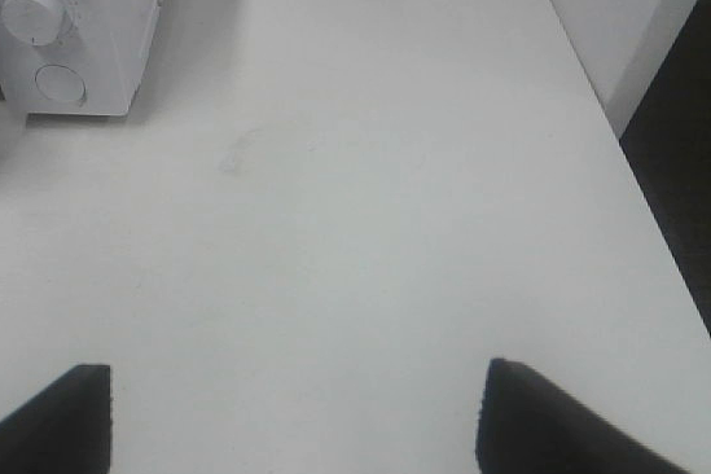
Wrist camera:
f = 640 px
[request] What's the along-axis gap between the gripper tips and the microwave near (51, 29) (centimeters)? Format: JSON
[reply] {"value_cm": 35.9}
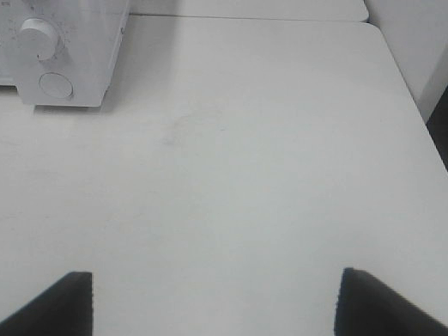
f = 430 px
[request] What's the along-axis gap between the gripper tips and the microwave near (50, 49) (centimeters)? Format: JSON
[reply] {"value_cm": 35.8}
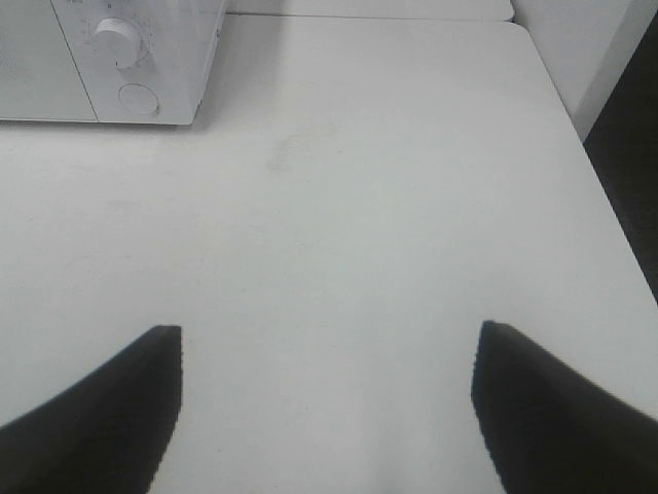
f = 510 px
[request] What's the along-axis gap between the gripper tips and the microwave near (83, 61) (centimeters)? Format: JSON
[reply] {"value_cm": 38.2}
